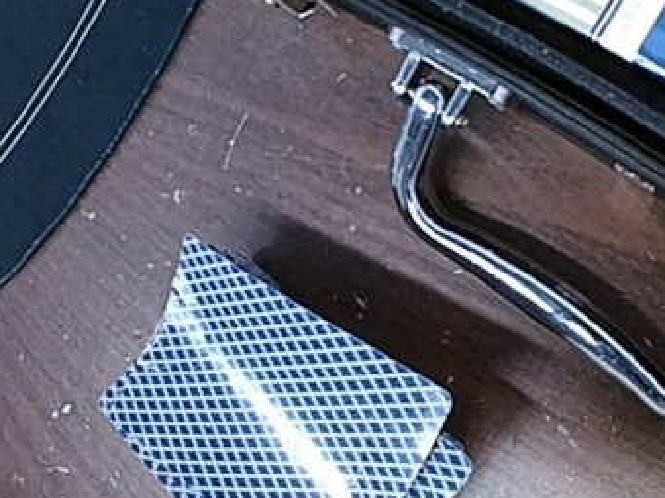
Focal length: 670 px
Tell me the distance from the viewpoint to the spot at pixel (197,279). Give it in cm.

Approximately 17.6 centimetres.

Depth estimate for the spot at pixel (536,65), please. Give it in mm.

Roughly 127 millimetres.

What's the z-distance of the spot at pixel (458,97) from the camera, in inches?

The spot at pixel (458,97) sits about 5.6 inches away.

